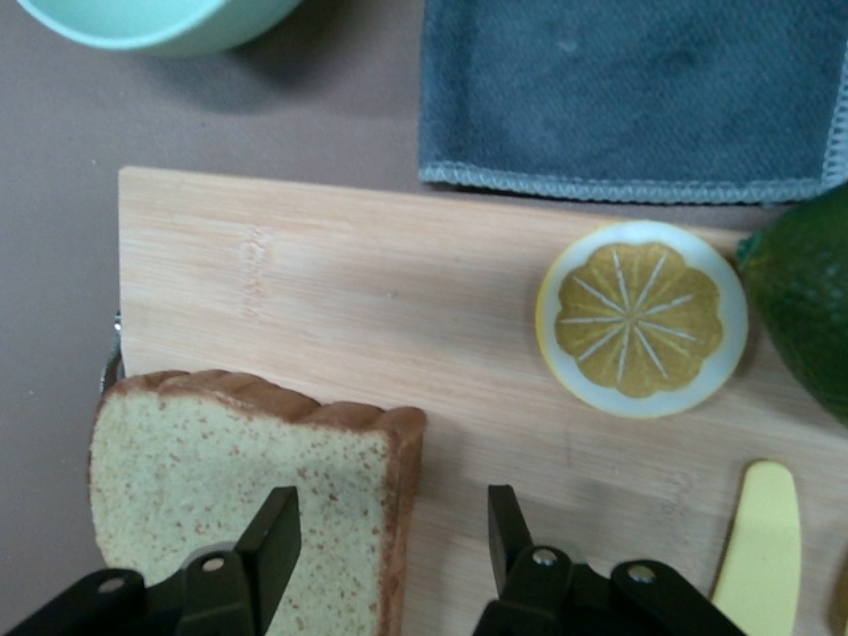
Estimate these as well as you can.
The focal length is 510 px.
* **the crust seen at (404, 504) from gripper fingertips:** 1.7 centimeters
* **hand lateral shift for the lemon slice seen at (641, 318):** 7.4 centimeters right
